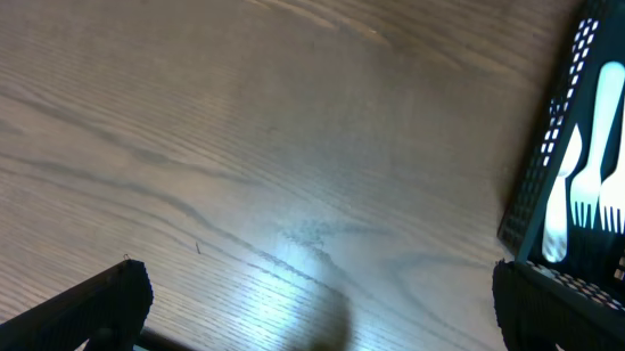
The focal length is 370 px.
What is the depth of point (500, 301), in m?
0.09
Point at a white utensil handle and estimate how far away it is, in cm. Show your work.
Pixel: (611, 80)
Edge pixels: (599, 167), (614, 61)
Apparent size = √((614 - 599)² + (167 - 61)²) = 107 px
Real size ≈ 10.3 cm
Distance from the camera = focal length × real size / apparent size = 370 × 10.3 / 107 = 35.6 cm
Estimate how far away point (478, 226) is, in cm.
37.3
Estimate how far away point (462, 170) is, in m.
0.38
